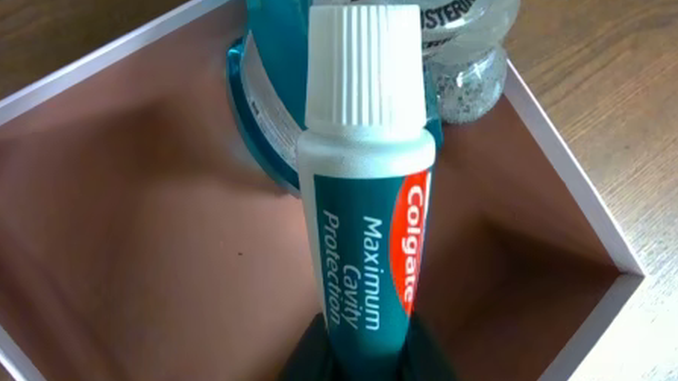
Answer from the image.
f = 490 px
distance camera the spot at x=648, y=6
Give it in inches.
13.7 in
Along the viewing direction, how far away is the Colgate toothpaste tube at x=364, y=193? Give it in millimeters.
64 mm
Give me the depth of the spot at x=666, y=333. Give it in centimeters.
32.3 cm
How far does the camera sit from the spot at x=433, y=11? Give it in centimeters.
8.7 cm
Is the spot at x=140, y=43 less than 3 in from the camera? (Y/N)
N
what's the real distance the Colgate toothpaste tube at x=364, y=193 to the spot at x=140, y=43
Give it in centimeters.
12.6 cm
